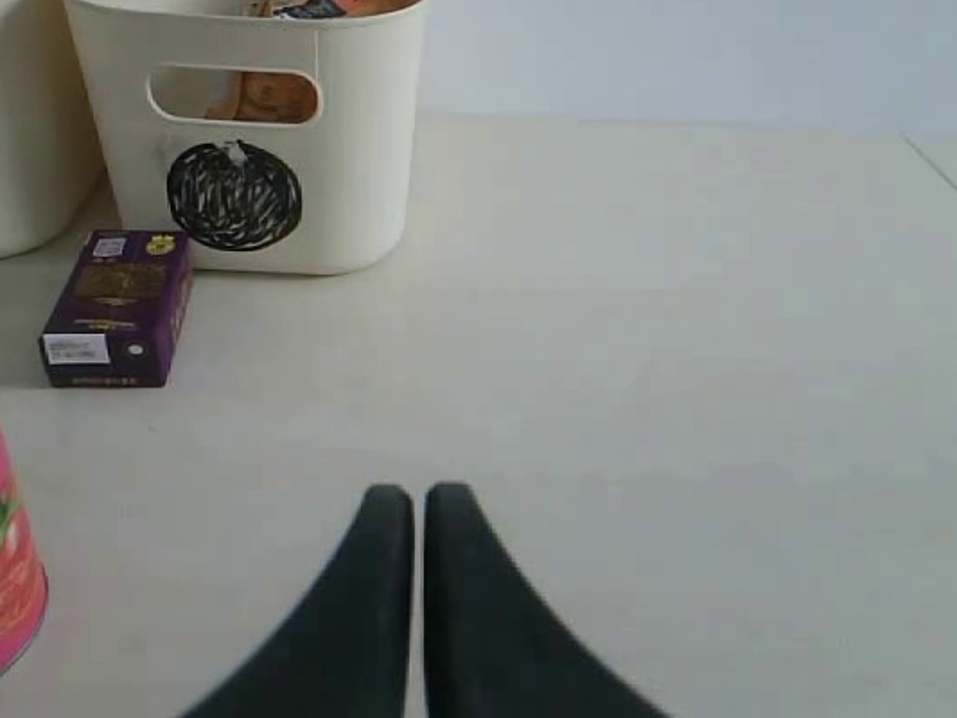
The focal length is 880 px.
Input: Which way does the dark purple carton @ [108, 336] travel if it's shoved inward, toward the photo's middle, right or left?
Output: Right
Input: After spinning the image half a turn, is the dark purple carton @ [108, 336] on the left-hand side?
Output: No
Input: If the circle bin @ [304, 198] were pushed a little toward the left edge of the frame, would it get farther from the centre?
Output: Yes
